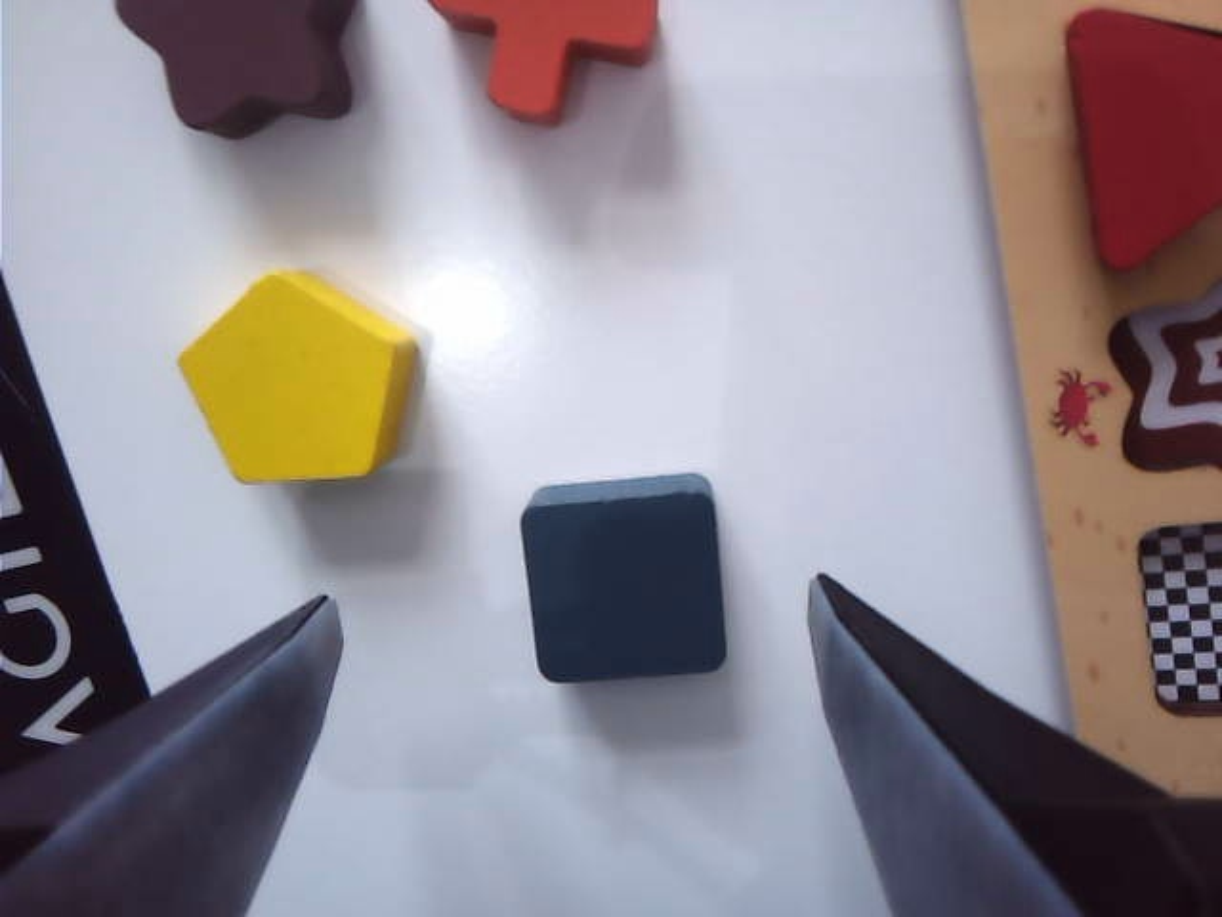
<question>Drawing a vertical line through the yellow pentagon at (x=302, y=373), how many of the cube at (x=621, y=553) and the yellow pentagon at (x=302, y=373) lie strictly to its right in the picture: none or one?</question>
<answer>one</answer>
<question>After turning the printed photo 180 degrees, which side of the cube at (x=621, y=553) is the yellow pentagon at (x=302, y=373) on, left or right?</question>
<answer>right</answer>
